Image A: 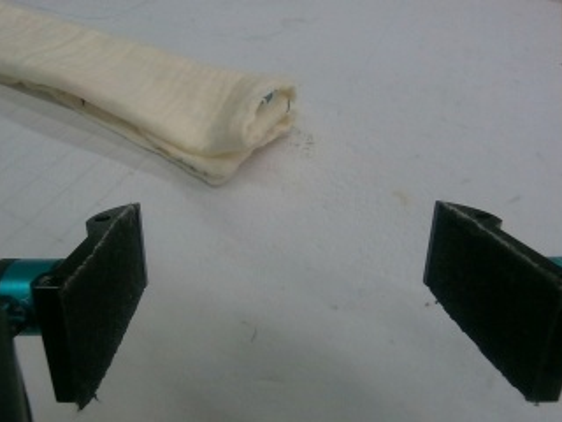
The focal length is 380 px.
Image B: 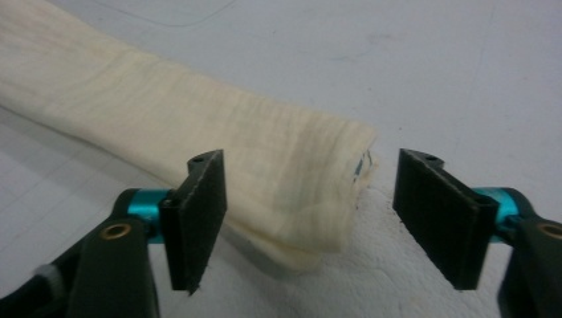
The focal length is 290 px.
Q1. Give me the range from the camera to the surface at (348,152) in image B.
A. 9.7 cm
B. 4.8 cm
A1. A

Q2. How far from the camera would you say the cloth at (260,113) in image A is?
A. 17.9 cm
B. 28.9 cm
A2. A

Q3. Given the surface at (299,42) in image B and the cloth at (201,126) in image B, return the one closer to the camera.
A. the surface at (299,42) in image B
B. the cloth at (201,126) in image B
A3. B

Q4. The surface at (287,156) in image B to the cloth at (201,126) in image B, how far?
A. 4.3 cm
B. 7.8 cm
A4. A

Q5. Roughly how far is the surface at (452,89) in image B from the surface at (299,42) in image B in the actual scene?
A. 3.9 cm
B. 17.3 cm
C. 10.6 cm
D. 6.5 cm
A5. C

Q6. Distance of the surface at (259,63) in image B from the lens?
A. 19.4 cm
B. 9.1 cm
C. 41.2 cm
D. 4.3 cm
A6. A

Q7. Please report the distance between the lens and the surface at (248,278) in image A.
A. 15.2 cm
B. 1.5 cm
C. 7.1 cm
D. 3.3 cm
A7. A

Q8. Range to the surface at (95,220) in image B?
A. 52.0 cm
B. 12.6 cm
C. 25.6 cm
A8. B

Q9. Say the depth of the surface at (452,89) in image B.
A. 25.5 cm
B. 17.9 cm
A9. B

